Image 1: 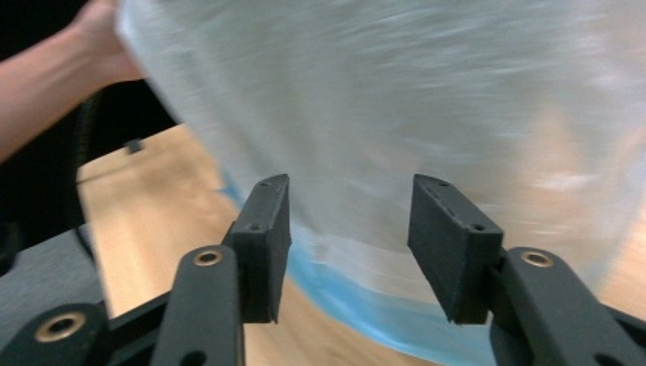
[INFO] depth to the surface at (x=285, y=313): 21.2 cm
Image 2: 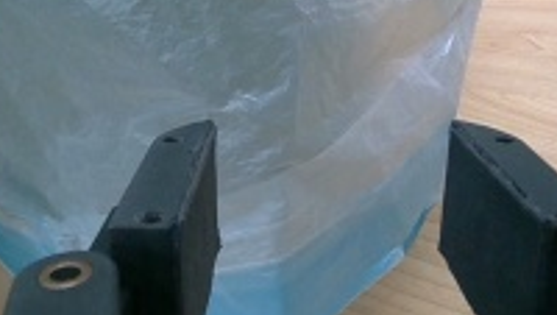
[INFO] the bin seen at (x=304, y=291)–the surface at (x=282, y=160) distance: 3.9 cm
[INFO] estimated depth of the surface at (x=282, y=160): 15.6 cm
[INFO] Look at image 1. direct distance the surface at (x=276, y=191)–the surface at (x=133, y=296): 20.8 cm
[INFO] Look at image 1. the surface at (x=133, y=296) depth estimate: 24.6 cm
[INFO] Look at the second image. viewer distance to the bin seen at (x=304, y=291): 16.8 cm
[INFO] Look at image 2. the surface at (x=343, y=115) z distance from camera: 16.2 cm
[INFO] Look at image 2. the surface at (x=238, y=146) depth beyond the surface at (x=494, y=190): 6.7 cm
